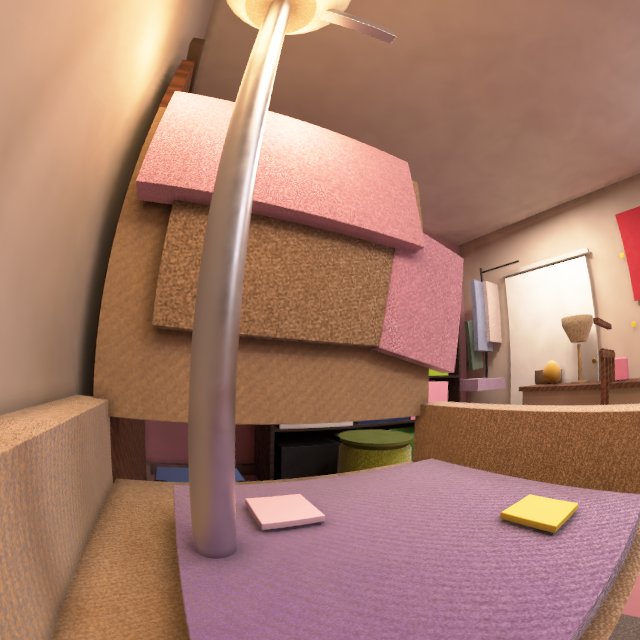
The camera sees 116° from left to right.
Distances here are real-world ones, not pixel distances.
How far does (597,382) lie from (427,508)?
2.56 m

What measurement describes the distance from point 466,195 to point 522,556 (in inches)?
127.56

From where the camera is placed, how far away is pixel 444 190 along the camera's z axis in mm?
2774

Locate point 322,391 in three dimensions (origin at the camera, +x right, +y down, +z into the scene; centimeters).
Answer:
(0.7, 19.5, 84.4)

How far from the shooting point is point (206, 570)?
0.838 ft

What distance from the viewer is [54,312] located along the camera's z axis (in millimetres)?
437

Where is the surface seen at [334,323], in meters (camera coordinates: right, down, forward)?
(0.039, 0.009, 0.839)

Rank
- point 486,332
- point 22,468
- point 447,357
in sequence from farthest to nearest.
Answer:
point 486,332 → point 447,357 → point 22,468

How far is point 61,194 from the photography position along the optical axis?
1.238 feet

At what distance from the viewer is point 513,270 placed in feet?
10.23

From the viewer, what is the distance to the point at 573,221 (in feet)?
8.05

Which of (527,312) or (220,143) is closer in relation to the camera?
(220,143)

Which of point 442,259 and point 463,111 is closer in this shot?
point 442,259

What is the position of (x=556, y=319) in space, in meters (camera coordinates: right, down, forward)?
(2.410, -0.005, 2.580)

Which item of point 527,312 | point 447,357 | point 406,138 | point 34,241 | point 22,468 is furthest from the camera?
point 527,312

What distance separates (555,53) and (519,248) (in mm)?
2432

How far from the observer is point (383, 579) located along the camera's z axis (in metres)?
0.26

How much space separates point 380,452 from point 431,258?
1.27 metres

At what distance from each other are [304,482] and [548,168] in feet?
10.19

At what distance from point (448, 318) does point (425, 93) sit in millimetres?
1632

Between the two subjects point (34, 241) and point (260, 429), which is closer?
point (34, 241)

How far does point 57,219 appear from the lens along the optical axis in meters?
0.39

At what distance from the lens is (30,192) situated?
0.27 metres
